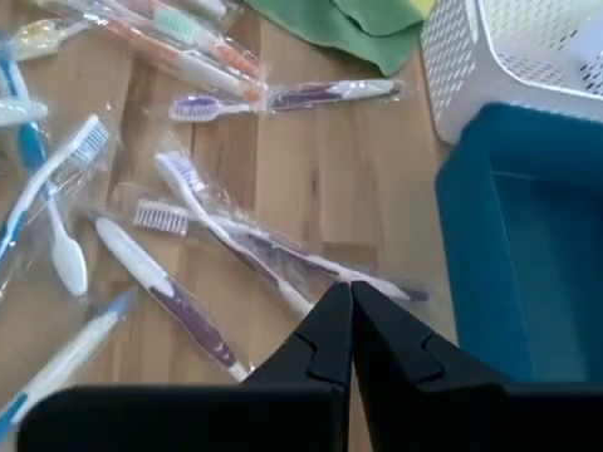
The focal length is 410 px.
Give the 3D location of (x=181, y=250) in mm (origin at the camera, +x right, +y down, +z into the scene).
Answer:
(-69, 14, 239)

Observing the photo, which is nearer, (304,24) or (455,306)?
(455,306)

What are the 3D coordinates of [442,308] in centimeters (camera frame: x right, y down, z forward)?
(9.3, 5.4, 26.3)

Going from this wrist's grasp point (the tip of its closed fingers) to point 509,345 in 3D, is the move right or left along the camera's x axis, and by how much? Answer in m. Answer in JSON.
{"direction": "right", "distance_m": 0.093}

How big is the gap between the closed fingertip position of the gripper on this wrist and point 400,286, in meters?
0.162

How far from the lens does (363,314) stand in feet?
0.275

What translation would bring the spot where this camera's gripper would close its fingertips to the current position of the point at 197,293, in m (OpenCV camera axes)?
(-0.073, 0.019, 0.123)

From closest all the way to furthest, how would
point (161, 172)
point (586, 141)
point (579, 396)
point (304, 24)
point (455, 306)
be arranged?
point (579, 396), point (161, 172), point (455, 306), point (586, 141), point (304, 24)

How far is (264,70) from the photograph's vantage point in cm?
30.3

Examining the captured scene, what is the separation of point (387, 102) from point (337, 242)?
131 millimetres

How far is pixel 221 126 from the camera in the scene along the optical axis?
0.908 feet

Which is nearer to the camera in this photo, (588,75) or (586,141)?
(586,141)

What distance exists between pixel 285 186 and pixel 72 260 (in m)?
0.130

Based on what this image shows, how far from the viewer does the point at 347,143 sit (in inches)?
11.66

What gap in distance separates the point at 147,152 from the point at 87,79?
0.213 ft

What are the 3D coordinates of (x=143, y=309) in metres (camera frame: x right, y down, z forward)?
(-0.085, 0.045, 0.222)

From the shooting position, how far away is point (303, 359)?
6.5 cm

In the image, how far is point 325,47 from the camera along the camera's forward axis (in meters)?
0.329

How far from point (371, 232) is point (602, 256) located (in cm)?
19.5

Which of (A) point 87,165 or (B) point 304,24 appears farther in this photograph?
(B) point 304,24

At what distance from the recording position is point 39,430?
0.119 feet

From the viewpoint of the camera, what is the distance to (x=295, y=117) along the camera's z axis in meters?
0.294

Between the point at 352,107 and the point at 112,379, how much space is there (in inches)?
9.38

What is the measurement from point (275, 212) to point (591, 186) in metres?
0.272

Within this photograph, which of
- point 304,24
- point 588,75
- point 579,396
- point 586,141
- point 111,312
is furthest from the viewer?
point 588,75

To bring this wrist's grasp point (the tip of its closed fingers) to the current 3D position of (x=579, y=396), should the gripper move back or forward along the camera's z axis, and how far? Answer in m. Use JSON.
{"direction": "back", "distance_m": 0.075}

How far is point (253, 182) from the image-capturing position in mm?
267
